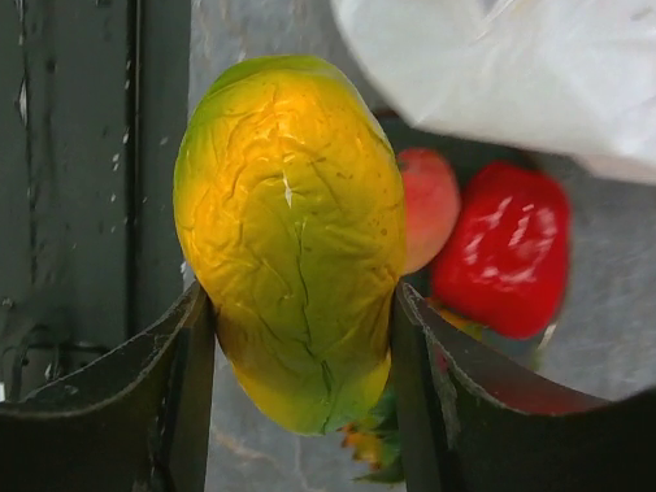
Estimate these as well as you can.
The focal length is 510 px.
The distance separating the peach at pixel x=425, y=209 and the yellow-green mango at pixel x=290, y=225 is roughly 0.15 m.
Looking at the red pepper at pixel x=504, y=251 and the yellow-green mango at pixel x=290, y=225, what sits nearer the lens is the yellow-green mango.
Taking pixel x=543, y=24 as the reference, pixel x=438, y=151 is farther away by 0.14 m.
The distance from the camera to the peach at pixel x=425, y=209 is 0.26 m.
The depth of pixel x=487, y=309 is 0.27 m.
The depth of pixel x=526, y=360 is 0.35 m.
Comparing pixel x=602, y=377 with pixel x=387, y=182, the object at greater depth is pixel x=602, y=377.
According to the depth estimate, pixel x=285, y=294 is 0.12 m from the camera.
